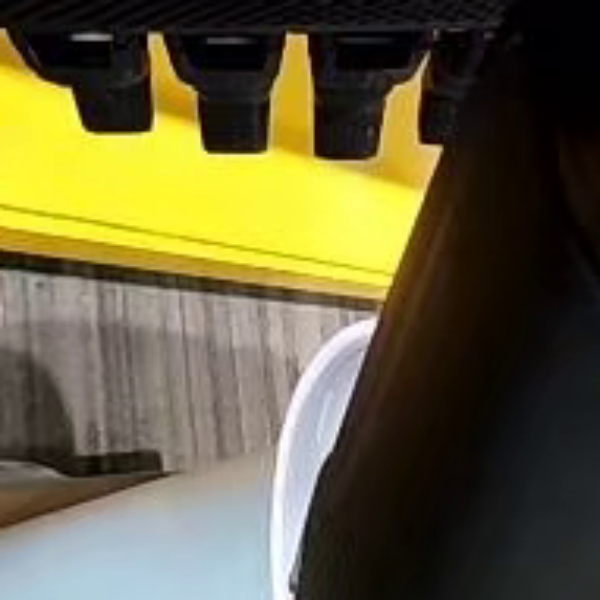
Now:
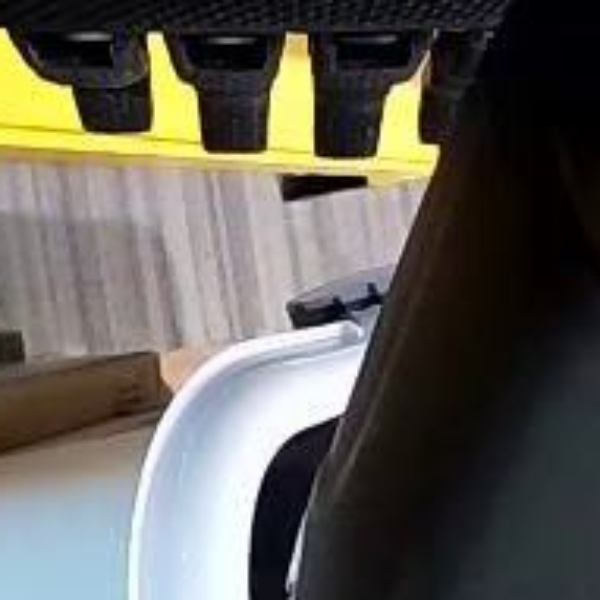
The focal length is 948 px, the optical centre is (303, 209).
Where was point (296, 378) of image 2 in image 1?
hidden
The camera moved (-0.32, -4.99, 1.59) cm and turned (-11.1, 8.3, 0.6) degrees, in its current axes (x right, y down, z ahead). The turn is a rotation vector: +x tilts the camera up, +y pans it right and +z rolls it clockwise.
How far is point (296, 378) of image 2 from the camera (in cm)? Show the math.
Same point in image 1: hidden, so can't triangulate
Estimated depth ≈ 26.7 cm
